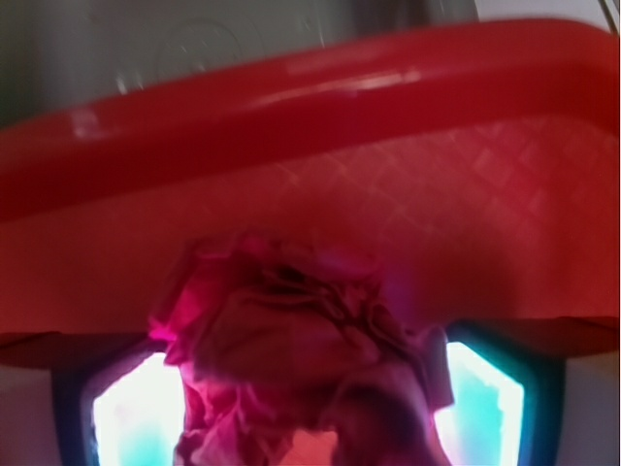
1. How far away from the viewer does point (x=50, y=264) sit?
101 mm
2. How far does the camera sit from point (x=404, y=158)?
95 mm
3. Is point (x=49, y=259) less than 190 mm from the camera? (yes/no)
yes
